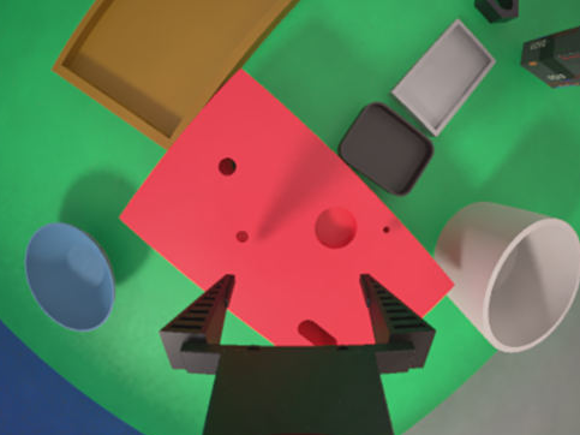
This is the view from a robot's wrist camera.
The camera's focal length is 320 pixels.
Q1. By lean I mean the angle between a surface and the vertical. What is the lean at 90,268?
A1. 90°

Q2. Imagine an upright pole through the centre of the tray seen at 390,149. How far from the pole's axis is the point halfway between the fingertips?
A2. 10 centimetres

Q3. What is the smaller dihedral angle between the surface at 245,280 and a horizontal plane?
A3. 0°

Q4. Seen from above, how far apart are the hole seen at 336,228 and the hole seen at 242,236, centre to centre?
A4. 6 centimetres

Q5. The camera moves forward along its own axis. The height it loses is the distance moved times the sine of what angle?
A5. 78°

